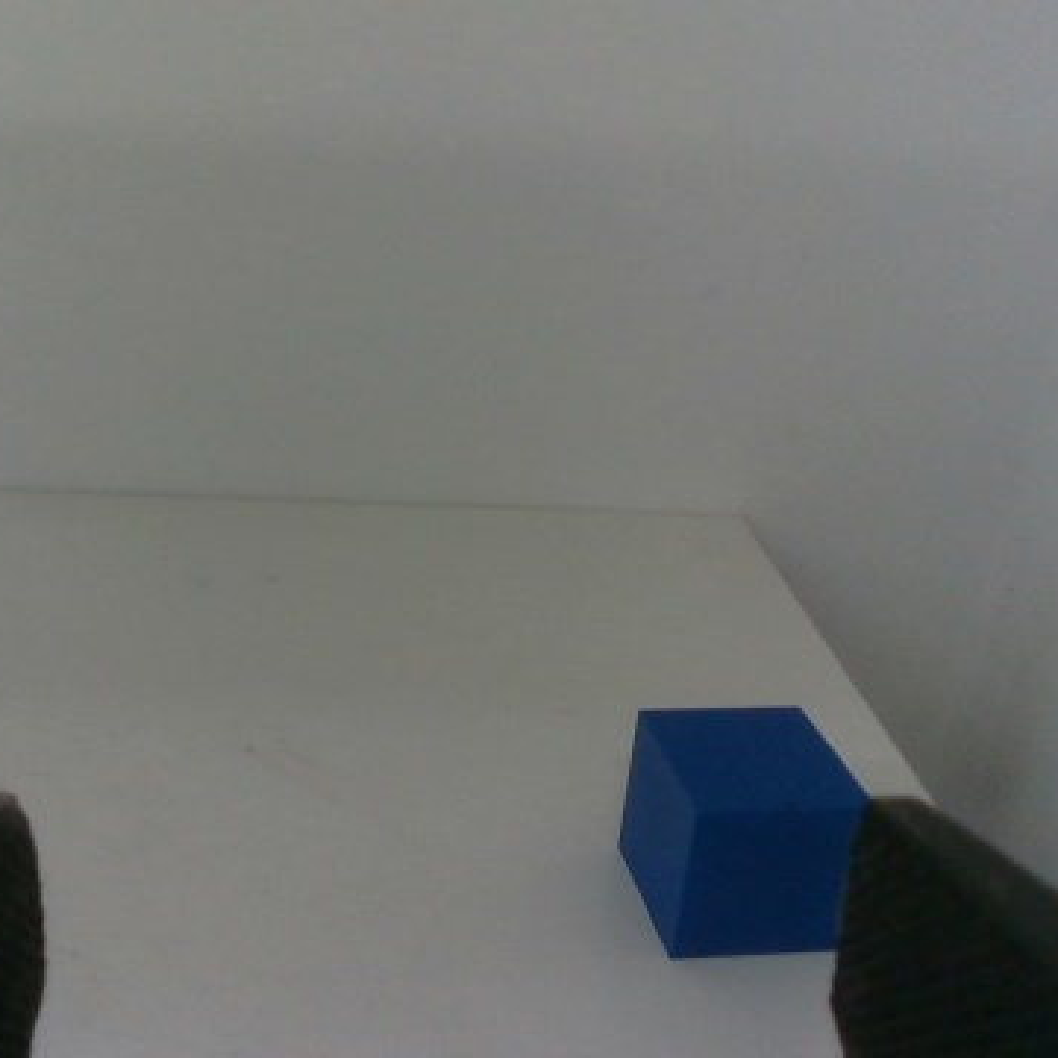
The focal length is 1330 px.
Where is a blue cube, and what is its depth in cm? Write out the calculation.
Pixel: (742, 830)
Endpoints: (743, 709), (743, 953)
Size in pixels = 953 - 709 = 244 px
Real size: about 6.9 cm
Distance = focal length * real size / size in pixels = 1330 * 6.9 / 244 = 37.6 cm
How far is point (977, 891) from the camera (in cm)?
9.7
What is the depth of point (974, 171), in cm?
60.8
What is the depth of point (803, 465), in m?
0.67
